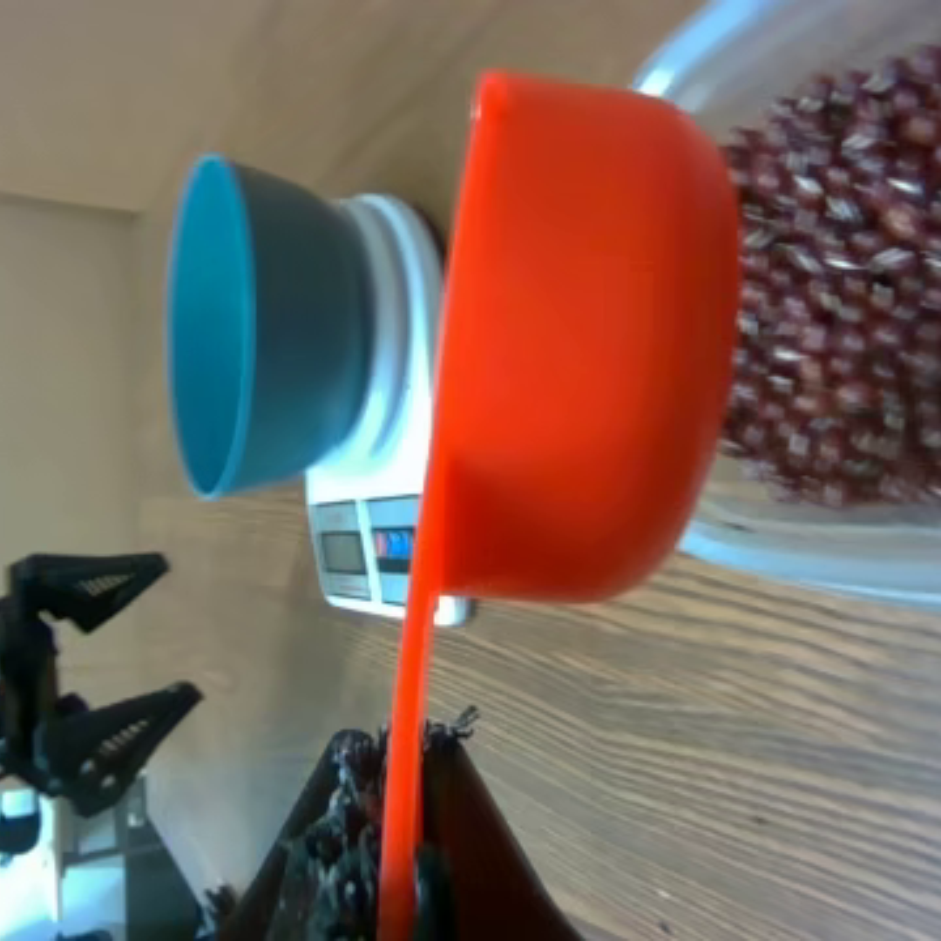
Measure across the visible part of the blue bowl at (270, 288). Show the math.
True span ≈ 13.7 cm
Opposite edges: (269, 176), (269, 482)
Span in pixels = 482 - 176 = 306 px
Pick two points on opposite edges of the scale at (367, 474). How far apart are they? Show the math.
True span ≈ 22.3 cm
Opposite edges: (350, 608), (398, 198)
Span in pixels = √((398 - 350)² + (608 - 198)²) = 413 px
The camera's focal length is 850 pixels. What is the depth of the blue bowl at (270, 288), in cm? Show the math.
Distance = focal length · true span / span in pixels = 850 · 13.7 / 306 = 38.1 cm
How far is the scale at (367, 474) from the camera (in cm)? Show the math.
Distance = focal length · true span / span in pixels = 850 · 22.3 / 413 = 45.9 cm
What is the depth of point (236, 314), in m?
0.489
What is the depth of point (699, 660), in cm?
27.2
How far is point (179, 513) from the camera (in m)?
0.945
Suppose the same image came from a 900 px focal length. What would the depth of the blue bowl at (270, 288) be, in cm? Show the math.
Distance = focal length · true span / span in pixels = 900 · 13.7 / 306 = 40.3 cm
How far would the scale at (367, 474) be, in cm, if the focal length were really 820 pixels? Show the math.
Distance = focal length · true span / span in pixels = 820 · 22.3 / 413 = 44.3 cm
